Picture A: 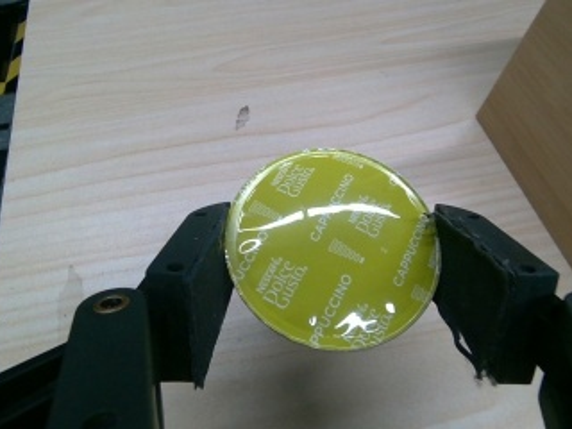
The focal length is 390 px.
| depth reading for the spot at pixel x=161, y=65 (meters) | 0.218 |
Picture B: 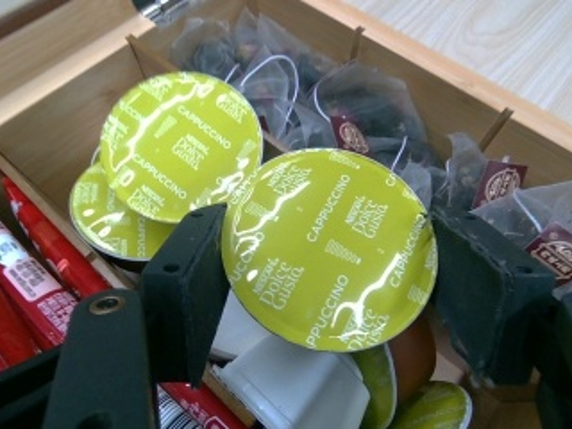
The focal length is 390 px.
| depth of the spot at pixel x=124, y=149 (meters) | 0.128 |
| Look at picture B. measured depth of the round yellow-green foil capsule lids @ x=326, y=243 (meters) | 0.084 |
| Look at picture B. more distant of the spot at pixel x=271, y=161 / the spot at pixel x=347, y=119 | spot at pixel x=347, y=119 |
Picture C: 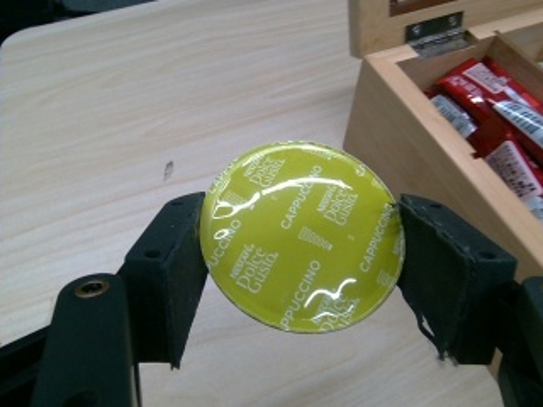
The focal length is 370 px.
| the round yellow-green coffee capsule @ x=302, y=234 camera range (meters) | 0.086 |
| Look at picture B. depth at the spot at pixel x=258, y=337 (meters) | 0.132 |
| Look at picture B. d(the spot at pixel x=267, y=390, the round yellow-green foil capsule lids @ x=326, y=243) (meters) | 0.051 |
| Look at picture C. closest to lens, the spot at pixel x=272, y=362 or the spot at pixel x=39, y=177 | spot at pixel x=272, y=362 |
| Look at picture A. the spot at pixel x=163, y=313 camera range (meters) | 0.071 |
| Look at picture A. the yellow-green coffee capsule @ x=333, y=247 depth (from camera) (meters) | 0.084 |
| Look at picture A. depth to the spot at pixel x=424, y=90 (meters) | 0.209 |
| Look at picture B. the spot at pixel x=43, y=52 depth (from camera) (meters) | 0.155 |
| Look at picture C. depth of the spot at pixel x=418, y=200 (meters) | 0.092 |
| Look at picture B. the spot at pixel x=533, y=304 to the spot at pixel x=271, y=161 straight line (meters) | 0.063 |
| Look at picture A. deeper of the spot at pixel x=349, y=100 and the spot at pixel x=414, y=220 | spot at pixel x=349, y=100 |
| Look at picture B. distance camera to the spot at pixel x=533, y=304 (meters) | 0.068 |
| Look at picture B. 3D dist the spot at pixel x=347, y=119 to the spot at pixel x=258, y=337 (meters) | 0.094 |
